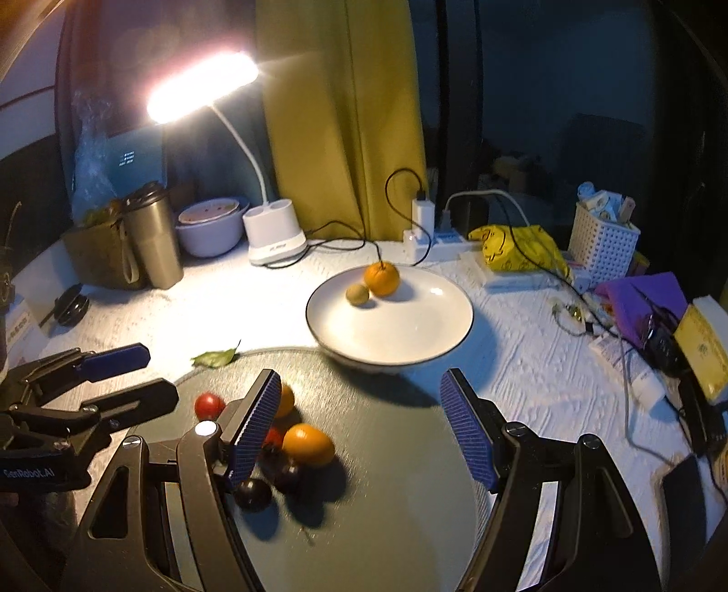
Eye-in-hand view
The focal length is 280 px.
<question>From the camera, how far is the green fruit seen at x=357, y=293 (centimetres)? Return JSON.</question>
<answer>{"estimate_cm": 32.0}</answer>
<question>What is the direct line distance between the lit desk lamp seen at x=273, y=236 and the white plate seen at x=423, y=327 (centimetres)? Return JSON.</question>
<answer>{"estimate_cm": 30.1}</answer>
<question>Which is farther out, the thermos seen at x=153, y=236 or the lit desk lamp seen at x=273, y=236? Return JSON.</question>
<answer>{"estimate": "lit desk lamp"}</answer>
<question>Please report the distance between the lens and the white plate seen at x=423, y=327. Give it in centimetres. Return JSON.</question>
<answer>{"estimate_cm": 29.3}</answer>
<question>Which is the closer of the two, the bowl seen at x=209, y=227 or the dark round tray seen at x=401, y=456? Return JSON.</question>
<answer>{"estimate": "dark round tray"}</answer>
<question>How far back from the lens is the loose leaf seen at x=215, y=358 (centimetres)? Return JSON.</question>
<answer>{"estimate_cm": 26.6}</answer>
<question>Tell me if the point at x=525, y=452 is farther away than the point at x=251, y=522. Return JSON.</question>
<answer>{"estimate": false}</answer>
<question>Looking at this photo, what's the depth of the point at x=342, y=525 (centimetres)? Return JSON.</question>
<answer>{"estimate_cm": 14.0}</answer>
